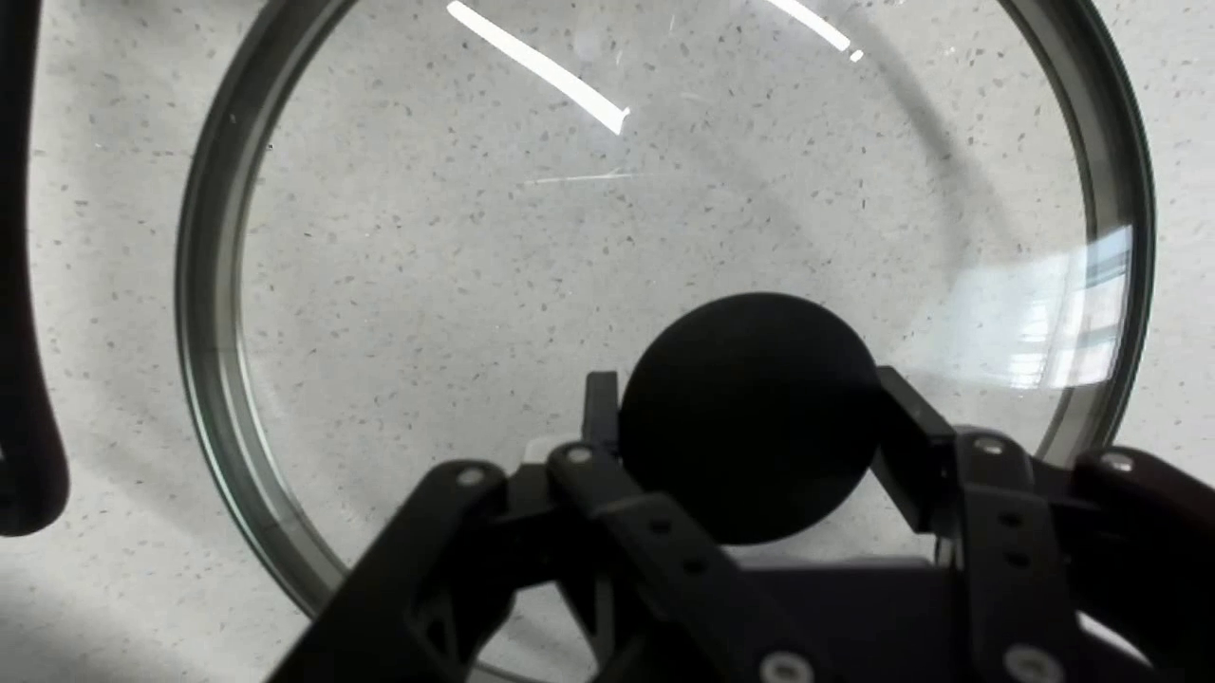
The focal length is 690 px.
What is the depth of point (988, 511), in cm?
9.4
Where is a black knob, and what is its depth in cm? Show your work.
Position in the image: (750, 331)
Edge pixels: (654, 339), (857, 485)
Span in the image = √((857 − 654)² + (485 − 339)²) = 250 px
Physical span ≈ 5.5 cm
Distance from the camera = focal length × physical span ÷ span in the image = 690 × 5.5 ÷ 250 = 15.2 cm
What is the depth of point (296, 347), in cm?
28.2
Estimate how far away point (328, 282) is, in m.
0.273
